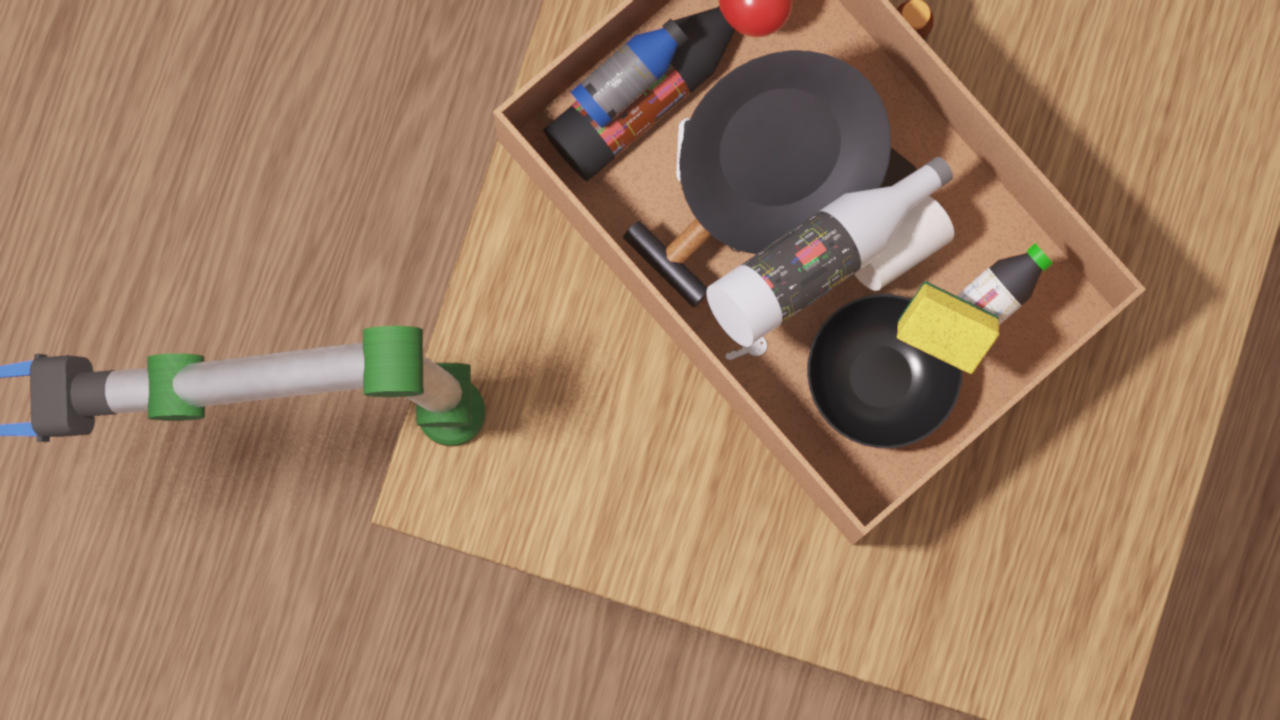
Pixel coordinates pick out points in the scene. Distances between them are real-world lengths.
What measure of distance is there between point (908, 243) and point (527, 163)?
1.395 ft

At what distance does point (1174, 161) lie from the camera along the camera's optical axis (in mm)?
3730

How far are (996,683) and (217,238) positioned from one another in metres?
1.432

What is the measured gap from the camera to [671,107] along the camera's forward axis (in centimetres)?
368.2

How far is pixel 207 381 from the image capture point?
130.87 inches

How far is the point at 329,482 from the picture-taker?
14.872 ft

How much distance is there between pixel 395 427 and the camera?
178.86 inches

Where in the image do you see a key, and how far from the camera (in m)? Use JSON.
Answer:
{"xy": [751, 350], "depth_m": 3.693}

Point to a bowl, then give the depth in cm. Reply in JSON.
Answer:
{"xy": [878, 376], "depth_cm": 369.1}

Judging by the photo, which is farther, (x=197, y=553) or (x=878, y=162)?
(x=197, y=553)

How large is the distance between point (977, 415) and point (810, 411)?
0.185 metres

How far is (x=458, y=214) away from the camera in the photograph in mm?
4579

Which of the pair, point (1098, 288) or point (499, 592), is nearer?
point (1098, 288)

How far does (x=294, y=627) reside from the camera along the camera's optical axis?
14.794ft

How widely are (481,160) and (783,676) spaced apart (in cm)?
82.0

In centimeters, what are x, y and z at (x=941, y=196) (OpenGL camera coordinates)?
(33.7, 18.3, -372.0)

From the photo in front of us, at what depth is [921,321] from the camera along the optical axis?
139.28 inches

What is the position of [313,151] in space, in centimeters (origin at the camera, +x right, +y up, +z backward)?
(-45.0, 28.8, -458.7)
